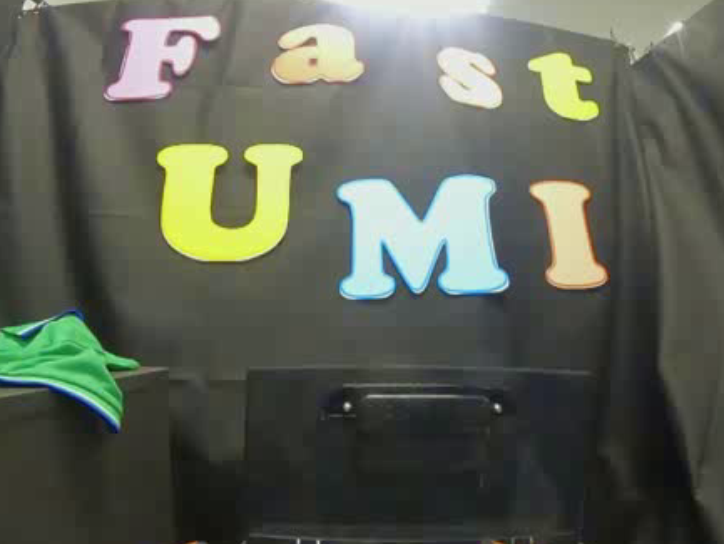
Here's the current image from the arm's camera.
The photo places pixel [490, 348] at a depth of 110 cm.
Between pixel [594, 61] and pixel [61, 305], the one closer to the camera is pixel [61, 305].
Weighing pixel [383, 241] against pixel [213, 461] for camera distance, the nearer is pixel [213, 461].
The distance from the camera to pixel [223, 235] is 113 cm.
